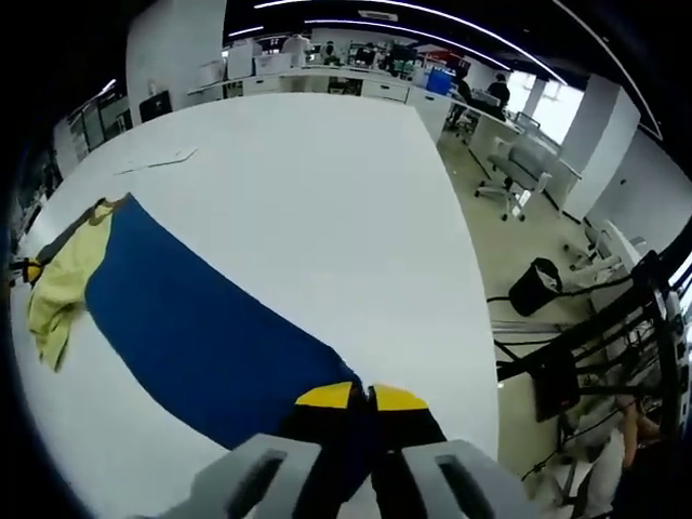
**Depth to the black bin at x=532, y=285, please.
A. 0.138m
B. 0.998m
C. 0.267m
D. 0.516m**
B. 0.998m

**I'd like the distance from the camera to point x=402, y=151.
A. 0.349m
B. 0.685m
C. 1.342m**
A. 0.349m

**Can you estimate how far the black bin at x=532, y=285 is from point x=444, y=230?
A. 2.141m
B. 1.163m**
B. 1.163m

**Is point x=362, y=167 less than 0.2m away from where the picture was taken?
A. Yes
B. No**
B. No

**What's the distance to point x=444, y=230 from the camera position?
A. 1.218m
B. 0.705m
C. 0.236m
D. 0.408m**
C. 0.236m

